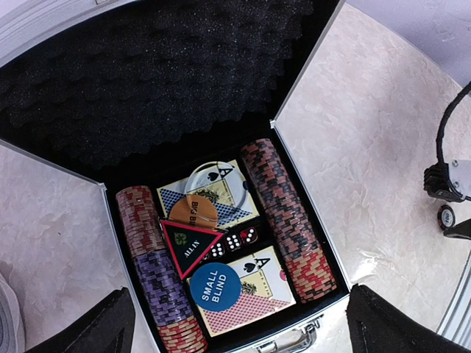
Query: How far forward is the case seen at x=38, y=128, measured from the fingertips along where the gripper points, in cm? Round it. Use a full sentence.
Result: Along the gripper's pointing direction, the case seen at x=38, y=128 lies ahead of the fingertips by 7 cm.
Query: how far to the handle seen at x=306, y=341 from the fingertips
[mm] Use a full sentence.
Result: The gap between the jaw tips and the handle seen at x=306, y=341 is about 197 mm.
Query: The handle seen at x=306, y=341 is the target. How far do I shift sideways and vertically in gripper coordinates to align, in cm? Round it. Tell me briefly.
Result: Move the gripper 7 cm right and 17 cm down.
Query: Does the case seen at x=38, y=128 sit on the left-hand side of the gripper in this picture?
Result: Yes
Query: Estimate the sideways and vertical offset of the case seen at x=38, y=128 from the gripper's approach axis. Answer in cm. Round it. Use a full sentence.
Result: It's 13 cm left and 6 cm up in the gripper's frame.
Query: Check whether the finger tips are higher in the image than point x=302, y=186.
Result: No.
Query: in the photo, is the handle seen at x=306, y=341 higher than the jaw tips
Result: No.
